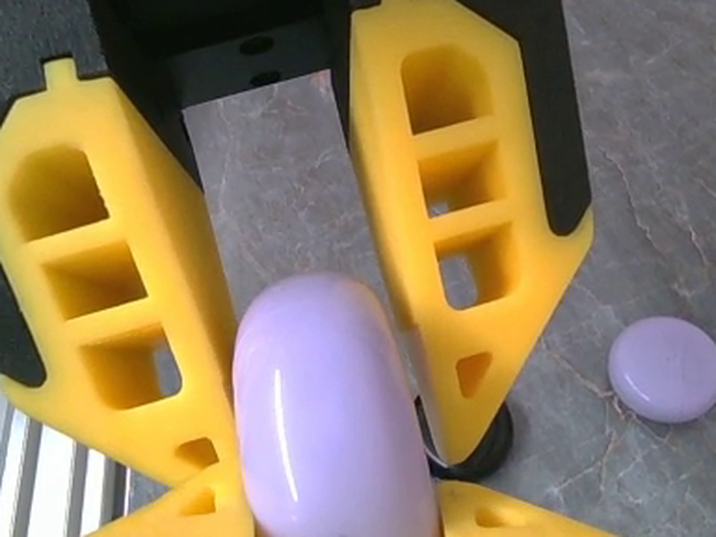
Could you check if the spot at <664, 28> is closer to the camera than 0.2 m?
No.

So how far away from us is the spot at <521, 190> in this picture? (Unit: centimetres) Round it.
9 cm.

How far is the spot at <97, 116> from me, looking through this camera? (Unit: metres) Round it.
0.08 m.

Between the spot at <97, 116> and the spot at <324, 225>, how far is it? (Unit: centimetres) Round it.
35 cm.

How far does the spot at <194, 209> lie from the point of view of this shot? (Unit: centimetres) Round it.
11 cm.

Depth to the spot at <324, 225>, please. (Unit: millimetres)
430 mm.

